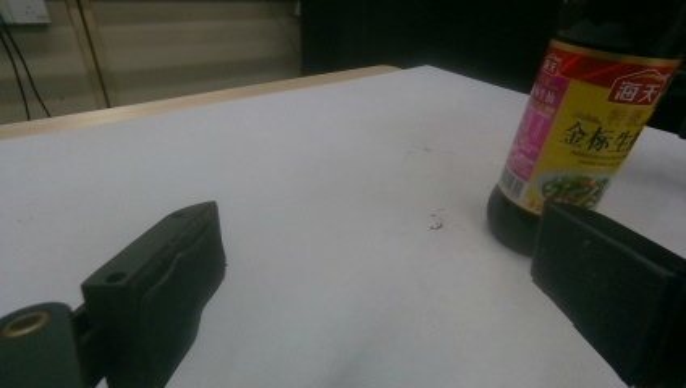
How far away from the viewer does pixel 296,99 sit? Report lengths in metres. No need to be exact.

0.46 m

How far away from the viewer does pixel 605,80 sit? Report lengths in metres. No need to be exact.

0.17 m

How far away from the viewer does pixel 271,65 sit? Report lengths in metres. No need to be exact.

1.83 m

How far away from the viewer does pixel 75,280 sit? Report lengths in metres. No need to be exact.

0.19 m

